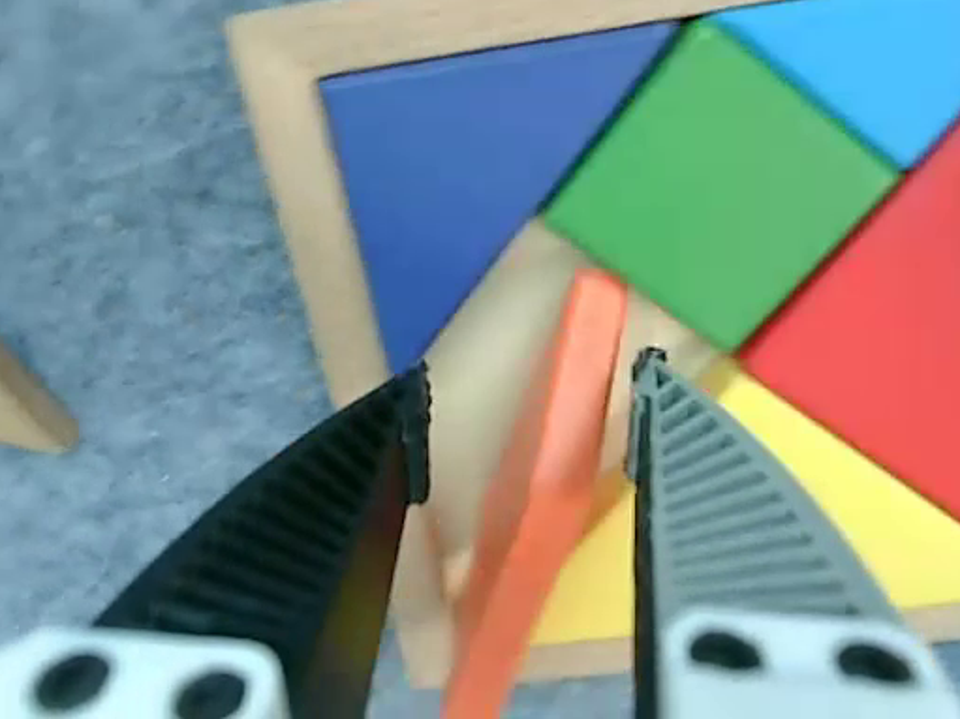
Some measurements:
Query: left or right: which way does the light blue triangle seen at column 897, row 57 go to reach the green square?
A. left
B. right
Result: A. left
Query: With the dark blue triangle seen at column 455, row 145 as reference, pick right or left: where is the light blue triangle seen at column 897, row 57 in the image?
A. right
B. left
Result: A. right
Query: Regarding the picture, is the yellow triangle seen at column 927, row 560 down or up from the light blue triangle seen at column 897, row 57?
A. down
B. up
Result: A. down
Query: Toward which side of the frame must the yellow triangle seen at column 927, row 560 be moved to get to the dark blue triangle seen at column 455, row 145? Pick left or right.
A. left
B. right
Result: A. left
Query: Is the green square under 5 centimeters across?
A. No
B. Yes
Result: B. Yes
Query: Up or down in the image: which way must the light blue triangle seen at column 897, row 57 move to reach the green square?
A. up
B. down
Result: B. down
